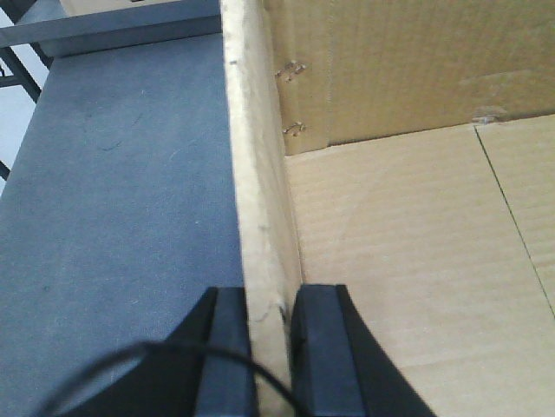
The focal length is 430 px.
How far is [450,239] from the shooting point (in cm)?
29.9

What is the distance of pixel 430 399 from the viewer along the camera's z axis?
246mm

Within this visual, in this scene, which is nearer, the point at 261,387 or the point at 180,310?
the point at 261,387

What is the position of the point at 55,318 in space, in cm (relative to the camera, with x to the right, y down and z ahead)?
(-24.9, 15.2, 50.7)

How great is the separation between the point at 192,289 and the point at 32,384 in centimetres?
18.4

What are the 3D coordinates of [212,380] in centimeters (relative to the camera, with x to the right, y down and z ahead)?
(-0.9, 3.3, 7.3)

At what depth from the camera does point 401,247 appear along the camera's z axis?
30.3 cm

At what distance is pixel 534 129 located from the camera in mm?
310

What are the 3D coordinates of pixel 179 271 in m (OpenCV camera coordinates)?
(-0.107, 0.100, 0.523)

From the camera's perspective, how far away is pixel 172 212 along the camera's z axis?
0.584m

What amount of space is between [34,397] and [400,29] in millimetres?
470

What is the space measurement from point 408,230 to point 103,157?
0.508 meters

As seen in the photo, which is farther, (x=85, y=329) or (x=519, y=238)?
(x=85, y=329)

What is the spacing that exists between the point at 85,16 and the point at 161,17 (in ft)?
0.443

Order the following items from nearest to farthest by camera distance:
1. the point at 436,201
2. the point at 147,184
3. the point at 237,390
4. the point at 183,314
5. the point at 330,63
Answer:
the point at 237,390, the point at 330,63, the point at 436,201, the point at 183,314, the point at 147,184

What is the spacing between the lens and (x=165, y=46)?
31.56 inches

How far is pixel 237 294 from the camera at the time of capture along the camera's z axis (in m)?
0.098

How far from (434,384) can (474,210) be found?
0.121 meters

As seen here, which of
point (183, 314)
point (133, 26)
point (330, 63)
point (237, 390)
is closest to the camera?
point (237, 390)

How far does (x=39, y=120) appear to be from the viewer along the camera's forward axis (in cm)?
74.2

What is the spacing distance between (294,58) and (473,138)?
15.4 cm

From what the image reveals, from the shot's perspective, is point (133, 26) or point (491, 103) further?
point (133, 26)

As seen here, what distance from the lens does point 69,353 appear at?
1.531 ft
